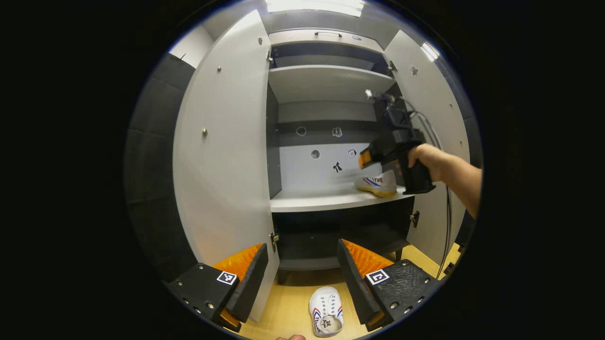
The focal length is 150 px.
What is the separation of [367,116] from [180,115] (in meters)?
0.68

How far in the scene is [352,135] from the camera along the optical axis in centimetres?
59.4

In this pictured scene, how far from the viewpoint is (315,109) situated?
58.2 cm

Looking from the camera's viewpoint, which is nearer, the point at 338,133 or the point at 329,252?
the point at 329,252

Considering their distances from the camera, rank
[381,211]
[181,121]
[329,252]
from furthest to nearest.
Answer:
[381,211] > [329,252] > [181,121]

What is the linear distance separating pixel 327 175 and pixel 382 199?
296mm

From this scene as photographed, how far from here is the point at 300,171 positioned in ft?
1.98

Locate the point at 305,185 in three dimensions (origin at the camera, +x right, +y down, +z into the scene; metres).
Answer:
(0.019, 0.059, 0.609)

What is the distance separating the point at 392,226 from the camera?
1.618ft

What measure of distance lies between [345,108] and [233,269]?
2.263 feet

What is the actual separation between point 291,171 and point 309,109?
303 millimetres

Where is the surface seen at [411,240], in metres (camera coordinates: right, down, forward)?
(0.368, 0.255, 0.350)

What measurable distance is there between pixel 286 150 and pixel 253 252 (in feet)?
1.70

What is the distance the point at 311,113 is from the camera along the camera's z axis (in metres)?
0.58

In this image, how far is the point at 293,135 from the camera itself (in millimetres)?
590

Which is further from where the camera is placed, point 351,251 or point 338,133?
point 338,133

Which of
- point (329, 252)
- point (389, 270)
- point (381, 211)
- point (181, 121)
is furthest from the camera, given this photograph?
point (381, 211)

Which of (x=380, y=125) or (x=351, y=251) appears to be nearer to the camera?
(x=351, y=251)

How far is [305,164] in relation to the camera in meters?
0.60

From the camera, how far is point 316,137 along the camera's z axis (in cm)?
59.3

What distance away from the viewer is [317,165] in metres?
0.61

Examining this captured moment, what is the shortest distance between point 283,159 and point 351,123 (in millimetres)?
342

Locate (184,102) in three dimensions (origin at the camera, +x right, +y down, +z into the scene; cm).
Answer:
(-11.2, -7.7, 9.6)
